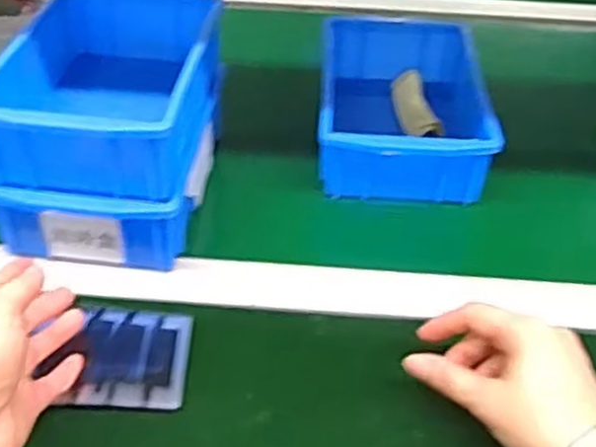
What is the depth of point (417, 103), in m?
0.696
